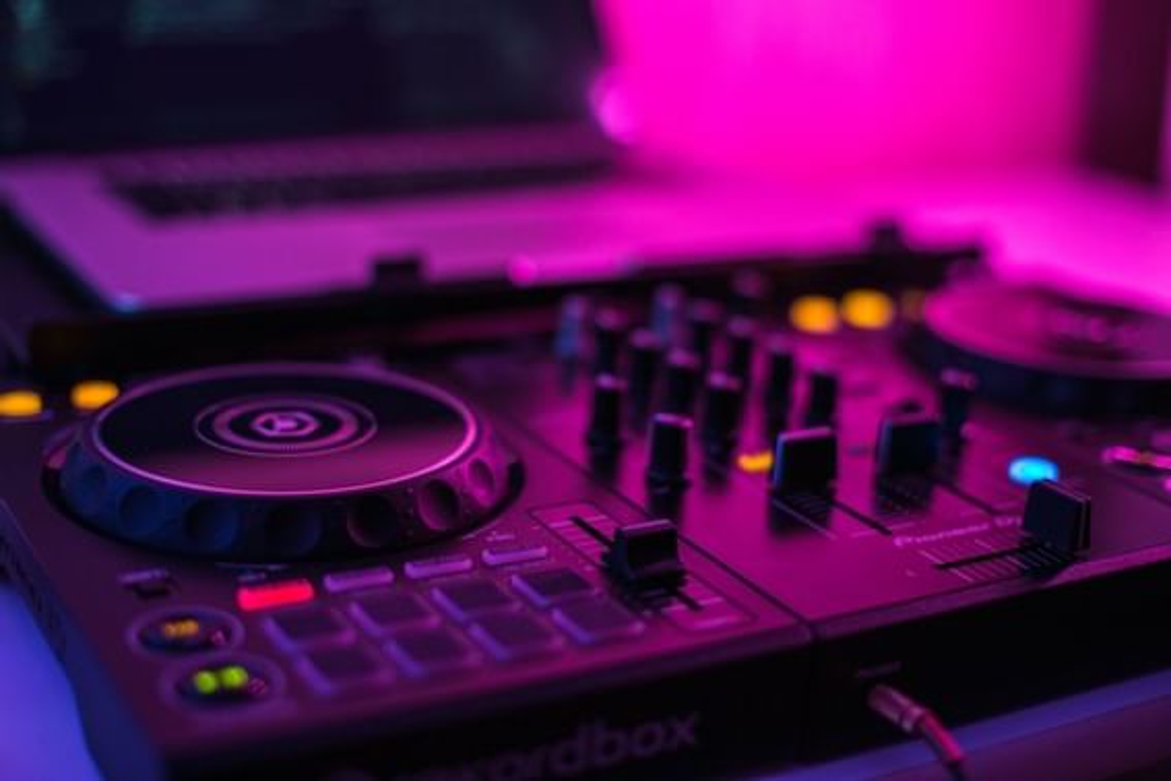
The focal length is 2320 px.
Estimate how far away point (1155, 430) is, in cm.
73.9
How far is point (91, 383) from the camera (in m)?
0.731
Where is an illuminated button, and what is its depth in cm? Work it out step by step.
Location: (188, 631)
Endpoints: (139, 635), (236, 629)
Apparent size = √((236 - 139)² + (635 - 629)²) = 97 px
Real size ≈ 2.4 cm
Distance from the camera = focal length × real size / apparent size = 2320 × 2.4 / 97 = 57.4 cm
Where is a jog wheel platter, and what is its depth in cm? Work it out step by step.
Location: (283, 463)
Endpoints: (60, 472), (515, 463)
Apparent size = √((515 - 60)² + (472 - 463)²) = 455 px
Real size ≈ 12.4 cm
Distance from the camera = focal length × real size / apparent size = 2320 × 12.4 / 455 = 63.2 cm
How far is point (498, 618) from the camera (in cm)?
58.3
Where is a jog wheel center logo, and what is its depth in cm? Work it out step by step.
Location: (286, 426)
Endpoints: (195, 426), (376, 424)
Apparent size = √((376 - 195)² + (426 - 424)²) = 181 px
Real size ≈ 5.2 cm
Distance from the camera = focal length × real size / apparent size = 2320 × 5.2 / 181 = 66.7 cm
